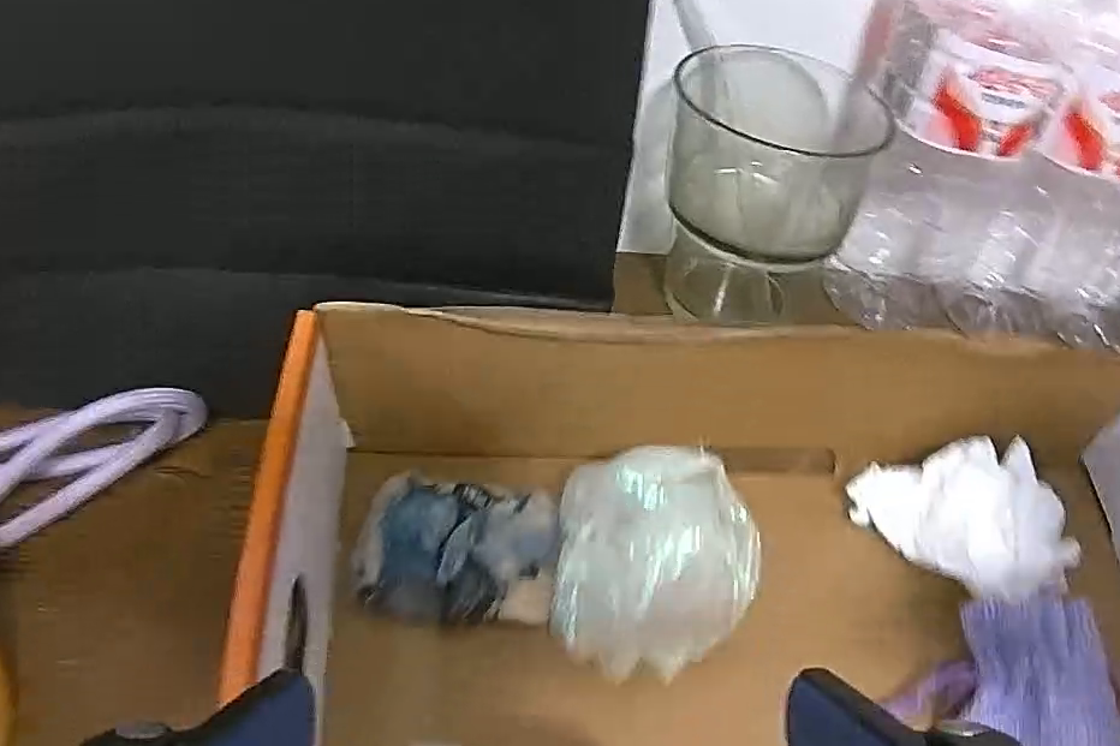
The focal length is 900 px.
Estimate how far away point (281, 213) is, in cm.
26.7
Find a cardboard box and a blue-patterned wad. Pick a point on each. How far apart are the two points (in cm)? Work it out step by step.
Cardboard box: at (811, 380), depth ≈ 30.1 cm
Blue-patterned wad: at (457, 554), depth ≈ 28.3 cm
Gap in the image plane ≈ 13.3 cm
Depth gap = 30.1 - 28.3 = 1.8 cm
Distance = √(gap in the image plane² + depth gap²) = √(13.3² + 1.8²) = 13.4 cm
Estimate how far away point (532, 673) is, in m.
0.276
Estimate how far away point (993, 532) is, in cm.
28.8
